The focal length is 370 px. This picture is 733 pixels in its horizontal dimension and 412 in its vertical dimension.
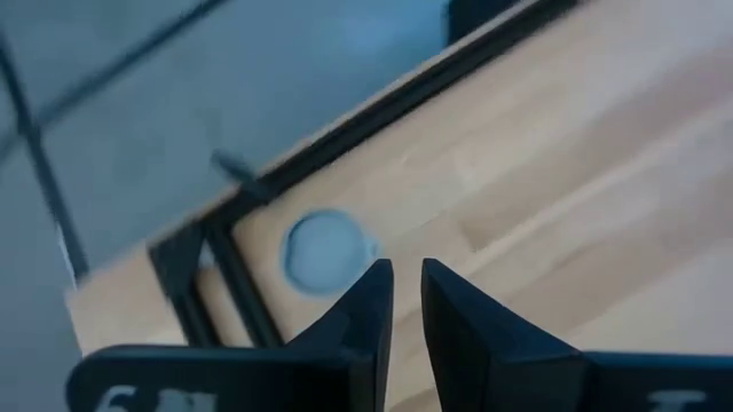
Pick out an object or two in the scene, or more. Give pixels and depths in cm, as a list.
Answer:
- can (322, 251): 26.2 cm

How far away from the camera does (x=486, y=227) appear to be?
12.79 inches

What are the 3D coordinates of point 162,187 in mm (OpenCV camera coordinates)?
(-763, -86, 1354)

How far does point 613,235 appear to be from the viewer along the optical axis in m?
0.307

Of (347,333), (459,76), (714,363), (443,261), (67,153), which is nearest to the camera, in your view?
(714,363)

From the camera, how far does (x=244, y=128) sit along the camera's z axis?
53.02 inches

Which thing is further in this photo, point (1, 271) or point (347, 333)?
point (1, 271)

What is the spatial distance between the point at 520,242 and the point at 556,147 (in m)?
0.092

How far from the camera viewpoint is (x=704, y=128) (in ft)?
1.021

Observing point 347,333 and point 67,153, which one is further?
point 67,153

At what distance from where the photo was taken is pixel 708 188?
30.2cm

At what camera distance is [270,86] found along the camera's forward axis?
136.4cm

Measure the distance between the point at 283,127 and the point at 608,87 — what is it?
1.136m

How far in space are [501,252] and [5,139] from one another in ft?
6.779

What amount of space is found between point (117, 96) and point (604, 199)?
173.7 cm

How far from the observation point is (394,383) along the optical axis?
31.3cm

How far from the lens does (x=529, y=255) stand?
1.032 ft

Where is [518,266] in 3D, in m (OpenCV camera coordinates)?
(0.126, 0.047, 0.315)
